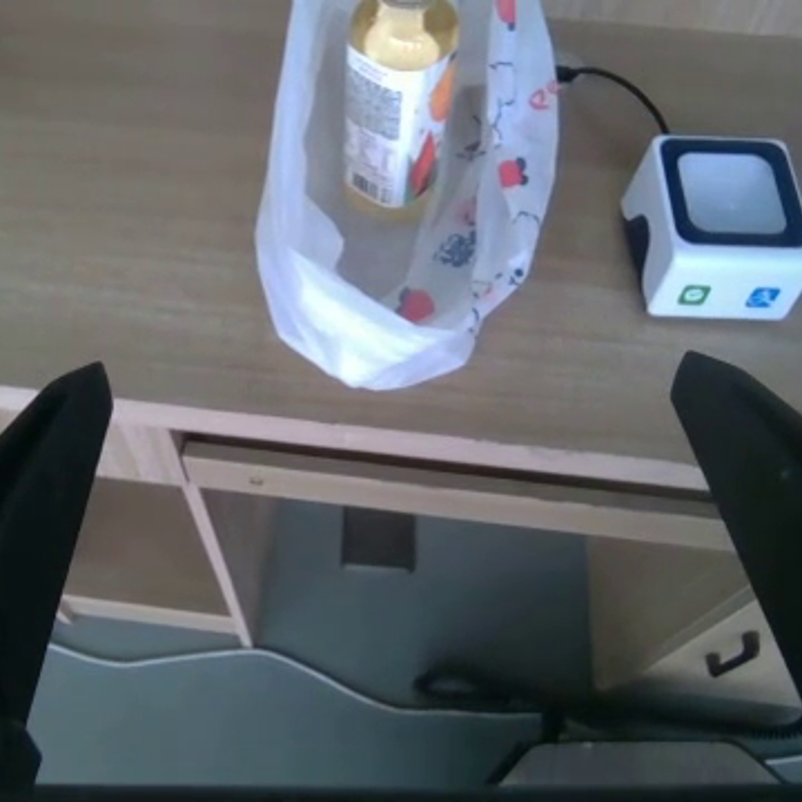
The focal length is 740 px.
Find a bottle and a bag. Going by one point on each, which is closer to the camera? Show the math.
Bottle: pixel (402, 43), depth: about 43.9 cm
Bag: pixel (426, 281), depth: about 50.8 cm
Comparison: 43.9 < 50.8
Closer: bottle
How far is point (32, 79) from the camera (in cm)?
64.4
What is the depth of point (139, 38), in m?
0.68
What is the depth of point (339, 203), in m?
0.54
